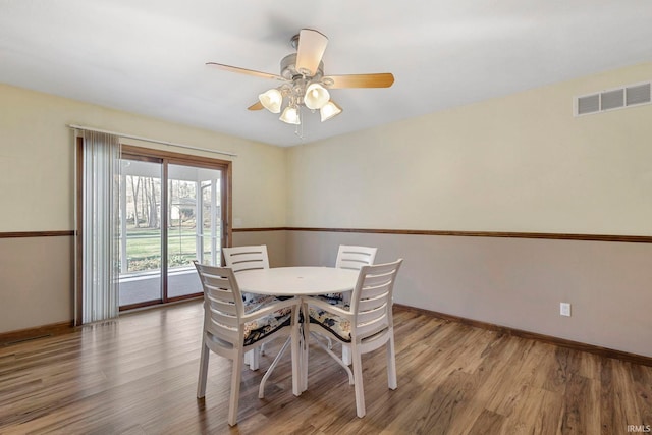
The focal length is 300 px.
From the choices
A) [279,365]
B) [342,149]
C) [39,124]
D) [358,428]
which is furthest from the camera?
[342,149]

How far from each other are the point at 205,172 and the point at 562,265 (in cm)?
436

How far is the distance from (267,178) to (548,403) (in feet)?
14.2

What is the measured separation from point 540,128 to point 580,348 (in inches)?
78.6

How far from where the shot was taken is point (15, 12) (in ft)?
5.95

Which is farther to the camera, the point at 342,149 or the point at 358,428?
the point at 342,149

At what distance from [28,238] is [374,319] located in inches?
134

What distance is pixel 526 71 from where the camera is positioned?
2.54m

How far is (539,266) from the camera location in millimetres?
2840

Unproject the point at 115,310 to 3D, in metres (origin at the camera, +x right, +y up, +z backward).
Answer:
(-2.37, -1.04, -3.40)

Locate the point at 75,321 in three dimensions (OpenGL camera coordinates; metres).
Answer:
(-2.63, -1.09, -3.18)

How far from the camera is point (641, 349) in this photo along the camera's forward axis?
2.39m

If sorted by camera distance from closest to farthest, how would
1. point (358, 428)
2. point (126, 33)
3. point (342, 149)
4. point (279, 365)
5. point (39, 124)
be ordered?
1. point (358, 428)
2. point (126, 33)
3. point (279, 365)
4. point (39, 124)
5. point (342, 149)

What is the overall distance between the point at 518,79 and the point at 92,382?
4.16 meters

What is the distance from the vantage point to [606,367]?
7.72ft

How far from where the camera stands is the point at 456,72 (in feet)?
8.38

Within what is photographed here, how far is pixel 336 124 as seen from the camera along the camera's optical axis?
3.98m

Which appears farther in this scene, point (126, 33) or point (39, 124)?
point (39, 124)

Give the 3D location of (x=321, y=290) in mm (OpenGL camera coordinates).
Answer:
(-29, -468, -1928)

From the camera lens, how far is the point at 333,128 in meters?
4.16

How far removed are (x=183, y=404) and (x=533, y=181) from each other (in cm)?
339

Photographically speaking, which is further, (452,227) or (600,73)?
(452,227)

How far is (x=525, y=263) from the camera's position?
2918mm
